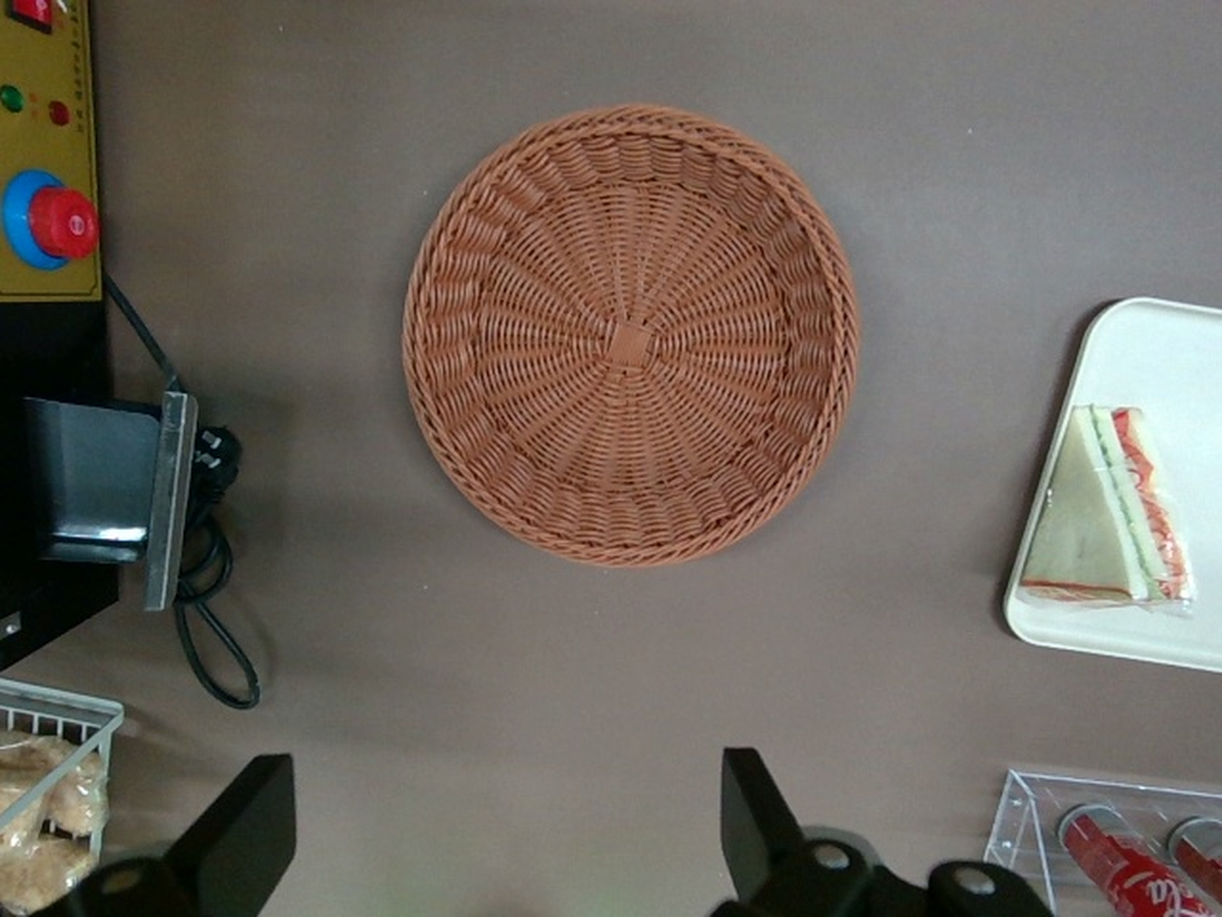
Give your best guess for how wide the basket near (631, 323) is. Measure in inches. 11.4 inches
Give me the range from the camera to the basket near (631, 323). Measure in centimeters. 51.1 centimeters
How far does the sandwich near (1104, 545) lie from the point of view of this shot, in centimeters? 48.4 centimeters
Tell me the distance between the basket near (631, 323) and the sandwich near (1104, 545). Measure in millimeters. 347 millimeters
